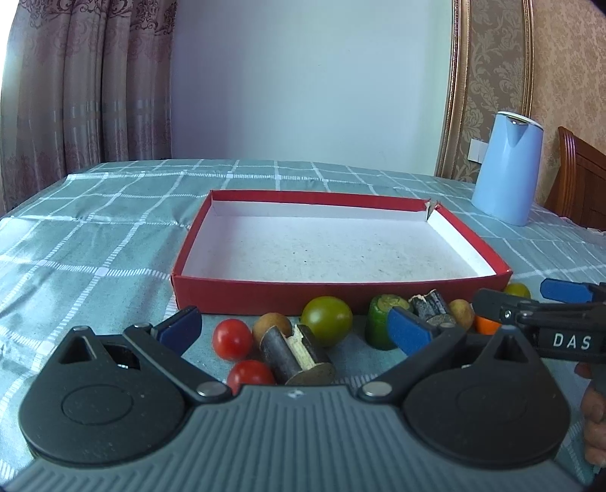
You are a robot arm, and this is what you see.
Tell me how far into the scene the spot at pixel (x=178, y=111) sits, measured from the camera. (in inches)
Somewhere near 46.5 in.

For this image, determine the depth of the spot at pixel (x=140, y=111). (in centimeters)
102.1 cm, roughly.

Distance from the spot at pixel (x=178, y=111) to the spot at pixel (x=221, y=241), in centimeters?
approx 118.2 cm

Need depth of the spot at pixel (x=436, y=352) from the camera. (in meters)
Looks like 0.074 m.

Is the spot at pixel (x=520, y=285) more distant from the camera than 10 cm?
Yes.

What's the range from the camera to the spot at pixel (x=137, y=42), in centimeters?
Somewhere near 83.5 cm.

